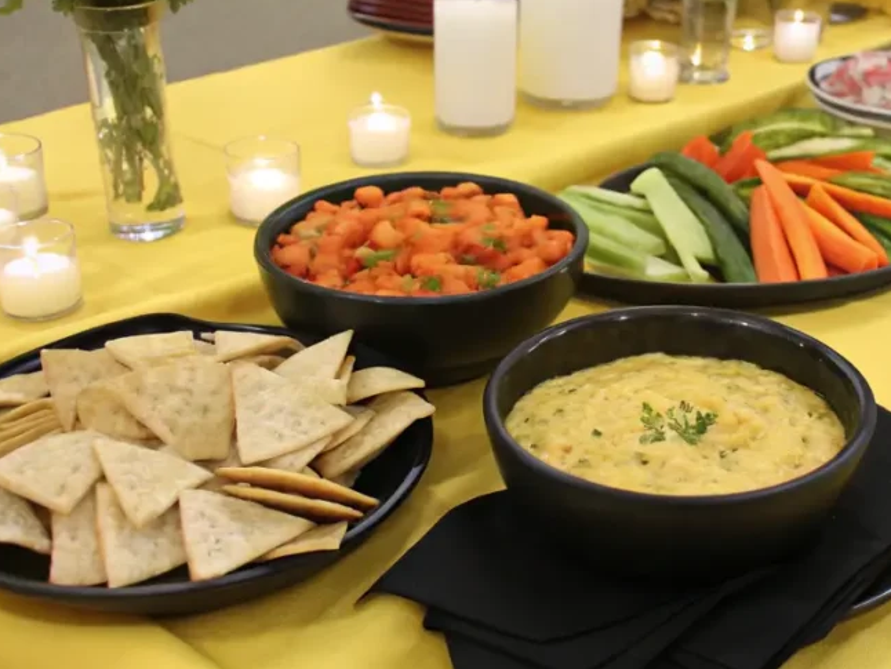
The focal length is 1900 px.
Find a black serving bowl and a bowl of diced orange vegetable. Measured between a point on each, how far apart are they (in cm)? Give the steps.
Black serving bowl: pixel (677, 517), depth ≈ 97.8 cm
Bowl of diced orange vegetable: pixel (424, 265), depth ≈ 120.5 cm
Offset in the image plane ≈ 20.3 cm
Depth offset = 120.5 - 97.8 = 22.7 cm
Distance = √(offset in the image plane² + depth offset²) = √(20.3² + 22.7²) = 30.5 cm
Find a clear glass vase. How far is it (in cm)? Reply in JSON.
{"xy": [130, 119], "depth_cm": 132.9}
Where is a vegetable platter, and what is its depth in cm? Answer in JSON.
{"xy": [777, 215], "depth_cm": 143.3}
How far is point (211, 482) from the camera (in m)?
1.04
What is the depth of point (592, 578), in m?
1.02
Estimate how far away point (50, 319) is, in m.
1.25
